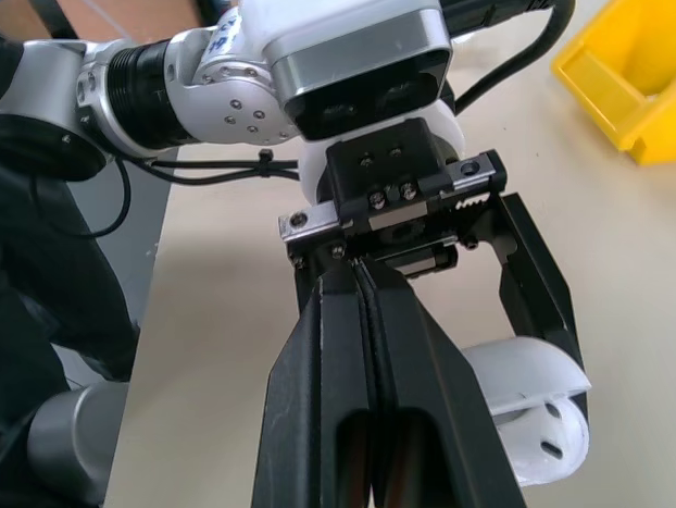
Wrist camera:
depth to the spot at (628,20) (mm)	319
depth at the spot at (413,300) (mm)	74
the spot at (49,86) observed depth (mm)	230
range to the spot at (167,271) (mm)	292
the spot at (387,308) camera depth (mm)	71
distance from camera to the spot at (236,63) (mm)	194
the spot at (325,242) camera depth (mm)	133
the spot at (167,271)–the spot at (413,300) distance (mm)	254
